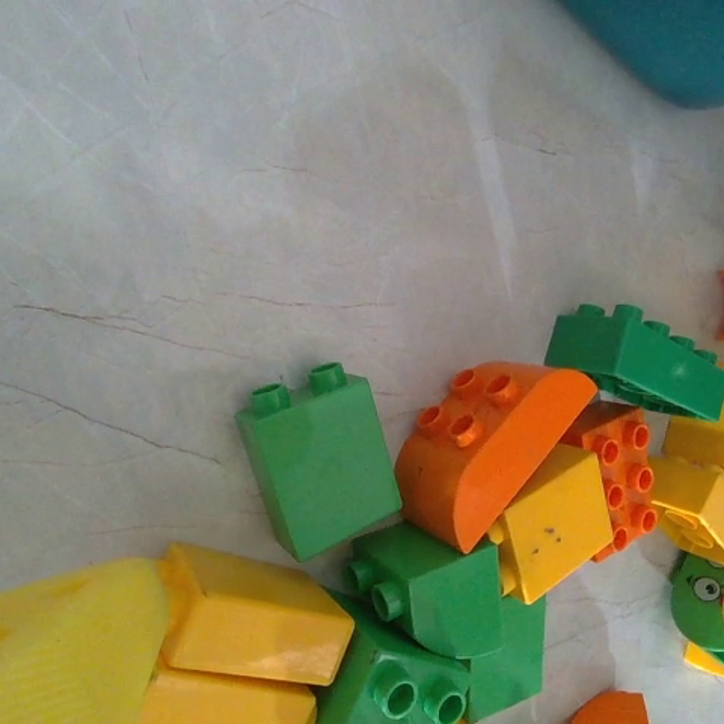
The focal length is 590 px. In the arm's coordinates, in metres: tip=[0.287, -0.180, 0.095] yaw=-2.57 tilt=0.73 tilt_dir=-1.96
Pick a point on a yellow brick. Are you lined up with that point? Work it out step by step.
Yellow brick: pixel (254, 616)
Where the gripper would land, going straight down: (290, 498)
Gap right in the picture ≈ -0.015 m
Gap up in the picture ≈ -0.019 m
Picture right, in the arm's axes = (cos(yaw), sin(yaw)) = (cos(-2.57), sin(-2.57)) = (-0.841, -0.541)
Picture up, in the arm's axes = (-sin(yaw), cos(yaw)) = (0.541, -0.841)
Move = gap right * picture right + gap up * picture up = -0.015 * (-0.841, -0.541) + (-0.019) * (0.541, -0.841) = (0.002, 0.024) m
New position = tip + move = (0.287, -0.180) + (0.002, 0.024) = (0.289, -0.156) m
Length of the move = sqrt(0.002^2 + 0.024^2) = 0.024 m
Lined up (within 0.02 m)? 0.024 >= 0.02, so no
